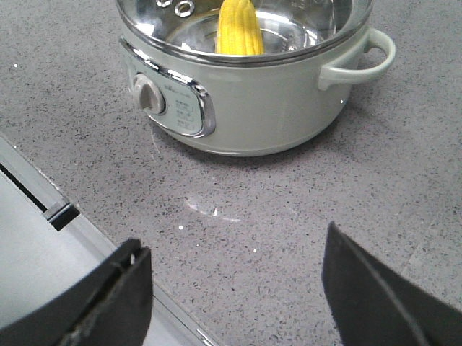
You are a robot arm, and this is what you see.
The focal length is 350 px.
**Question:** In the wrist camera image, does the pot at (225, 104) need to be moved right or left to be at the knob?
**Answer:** Left.

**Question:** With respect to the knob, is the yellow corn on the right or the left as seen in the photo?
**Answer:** Right.

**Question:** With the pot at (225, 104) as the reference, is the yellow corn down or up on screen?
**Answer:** Up.

